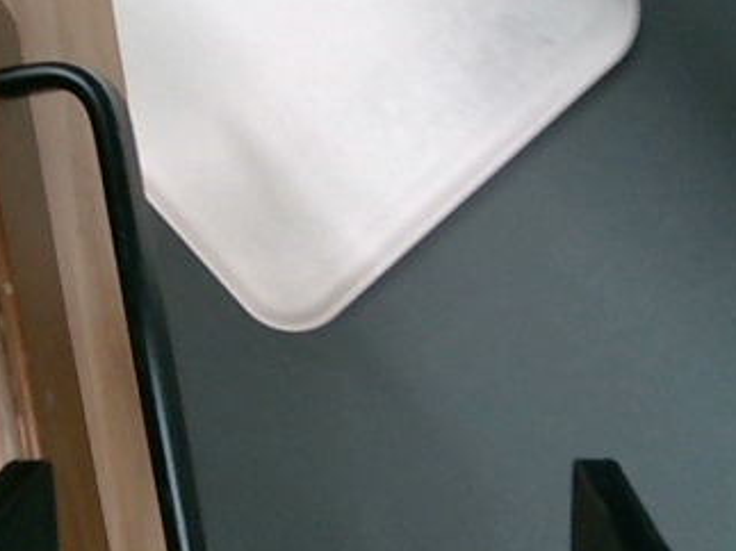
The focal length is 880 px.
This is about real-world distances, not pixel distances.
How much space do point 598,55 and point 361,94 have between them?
12.8 centimetres

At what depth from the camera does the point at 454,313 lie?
0.491 m

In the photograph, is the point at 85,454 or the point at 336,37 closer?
the point at 85,454

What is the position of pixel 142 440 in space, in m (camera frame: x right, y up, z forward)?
(-0.068, -0.049, 0.272)

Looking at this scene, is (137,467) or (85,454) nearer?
(85,454)

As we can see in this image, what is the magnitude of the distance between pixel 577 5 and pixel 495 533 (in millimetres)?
295

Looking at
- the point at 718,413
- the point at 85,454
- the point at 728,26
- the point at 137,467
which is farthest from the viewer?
the point at 718,413

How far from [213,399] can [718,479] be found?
11.14 inches

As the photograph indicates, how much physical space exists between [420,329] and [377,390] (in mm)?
43

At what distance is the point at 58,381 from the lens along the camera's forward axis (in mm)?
216

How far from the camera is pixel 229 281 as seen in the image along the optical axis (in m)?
0.500

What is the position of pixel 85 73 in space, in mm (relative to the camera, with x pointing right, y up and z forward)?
(-70, 50, 213)

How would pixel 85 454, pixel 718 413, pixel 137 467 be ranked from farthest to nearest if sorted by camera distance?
pixel 718 413
pixel 137 467
pixel 85 454

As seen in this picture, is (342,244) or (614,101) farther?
(342,244)

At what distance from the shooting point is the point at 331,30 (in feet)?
1.543

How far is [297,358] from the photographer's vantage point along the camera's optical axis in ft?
1.657

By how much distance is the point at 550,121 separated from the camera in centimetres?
46.6

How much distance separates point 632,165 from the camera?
46.6 cm

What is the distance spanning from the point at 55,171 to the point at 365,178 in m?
0.259

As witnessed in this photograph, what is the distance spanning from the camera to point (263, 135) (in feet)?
1.589

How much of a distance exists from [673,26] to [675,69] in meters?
0.023

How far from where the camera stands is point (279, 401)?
0.511m

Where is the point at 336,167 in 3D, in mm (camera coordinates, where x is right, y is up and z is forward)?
(-18, 60, 483)
